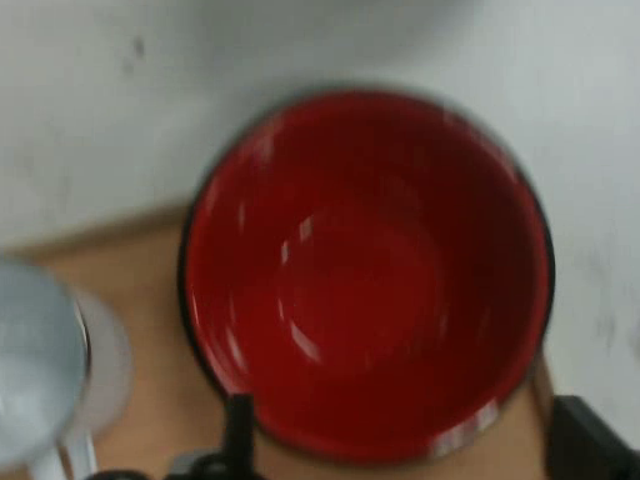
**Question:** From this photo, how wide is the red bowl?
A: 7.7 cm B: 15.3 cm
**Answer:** B

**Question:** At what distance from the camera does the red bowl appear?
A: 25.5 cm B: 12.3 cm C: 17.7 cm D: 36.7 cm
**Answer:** D

